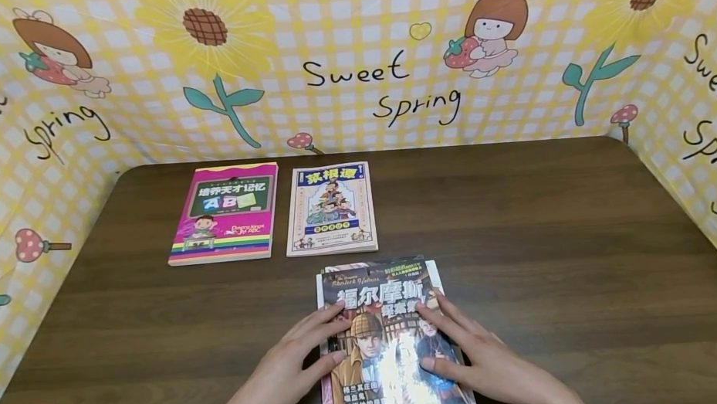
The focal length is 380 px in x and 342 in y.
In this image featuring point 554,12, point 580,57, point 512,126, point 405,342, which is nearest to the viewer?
point 405,342

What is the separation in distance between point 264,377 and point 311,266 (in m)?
0.216

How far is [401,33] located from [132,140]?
53.1cm

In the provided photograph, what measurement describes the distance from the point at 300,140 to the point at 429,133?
0.249 metres

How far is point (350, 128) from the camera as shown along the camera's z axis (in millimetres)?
688

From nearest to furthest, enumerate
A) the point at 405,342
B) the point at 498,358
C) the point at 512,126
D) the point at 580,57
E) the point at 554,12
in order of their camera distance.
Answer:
the point at 498,358 < the point at 405,342 < the point at 554,12 < the point at 580,57 < the point at 512,126

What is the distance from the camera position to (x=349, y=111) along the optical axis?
64.9 centimetres

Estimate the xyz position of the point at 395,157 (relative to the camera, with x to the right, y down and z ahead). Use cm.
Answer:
(7.6, -10.2, 76.5)

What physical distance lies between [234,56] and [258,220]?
283 millimetres

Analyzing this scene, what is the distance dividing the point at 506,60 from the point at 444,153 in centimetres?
23.3

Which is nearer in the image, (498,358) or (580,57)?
(498,358)

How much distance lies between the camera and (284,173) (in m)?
0.726

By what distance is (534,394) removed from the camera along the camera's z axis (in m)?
0.365

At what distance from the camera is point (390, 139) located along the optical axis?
0.732 metres

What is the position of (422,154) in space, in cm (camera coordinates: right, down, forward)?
(13.3, -11.0, 77.1)

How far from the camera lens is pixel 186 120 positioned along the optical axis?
64.9cm

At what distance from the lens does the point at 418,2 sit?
49.1cm

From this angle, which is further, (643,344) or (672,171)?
(672,171)

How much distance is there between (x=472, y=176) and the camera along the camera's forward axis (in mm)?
711

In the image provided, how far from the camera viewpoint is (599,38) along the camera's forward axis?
57.7cm

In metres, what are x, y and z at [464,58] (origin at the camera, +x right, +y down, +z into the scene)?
(0.168, -0.254, 0.593)

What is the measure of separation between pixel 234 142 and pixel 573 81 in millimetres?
617
